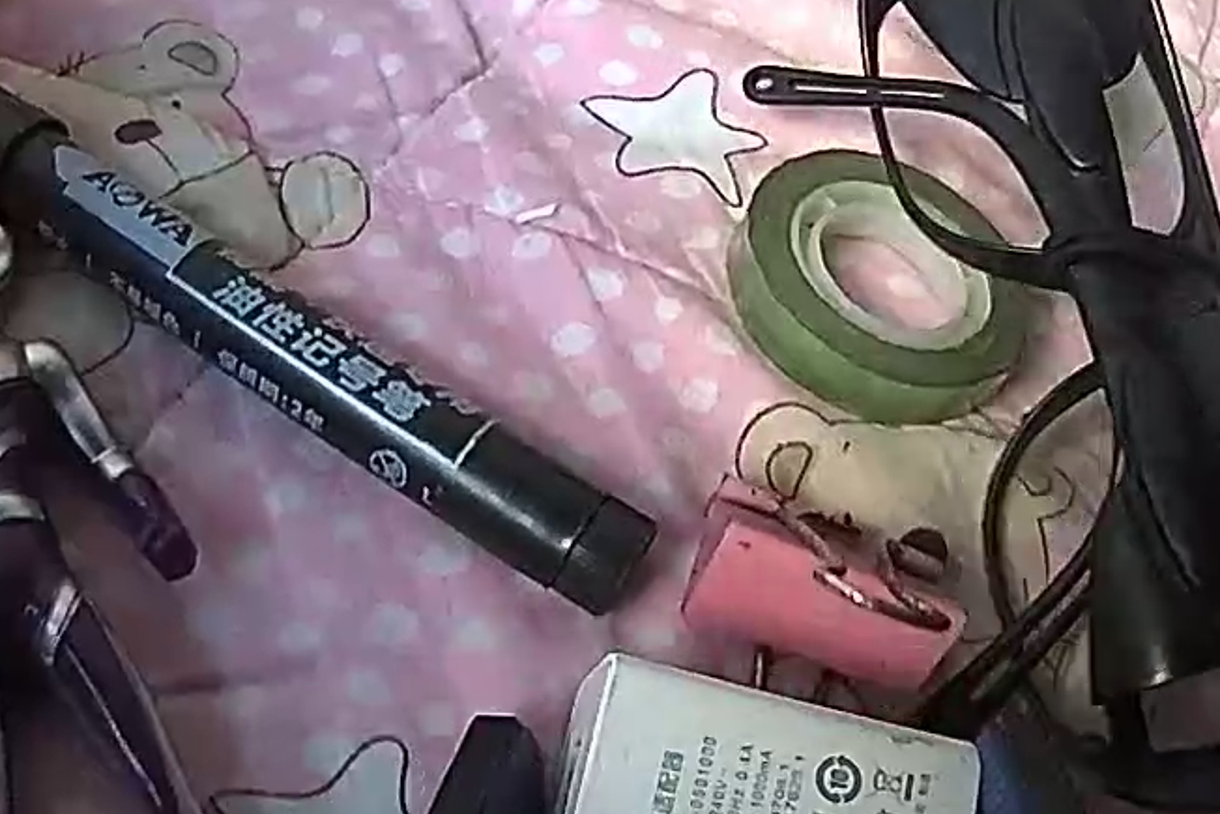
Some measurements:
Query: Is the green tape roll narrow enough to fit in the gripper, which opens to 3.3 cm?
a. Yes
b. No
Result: b
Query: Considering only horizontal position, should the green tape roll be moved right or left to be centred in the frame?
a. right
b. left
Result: b
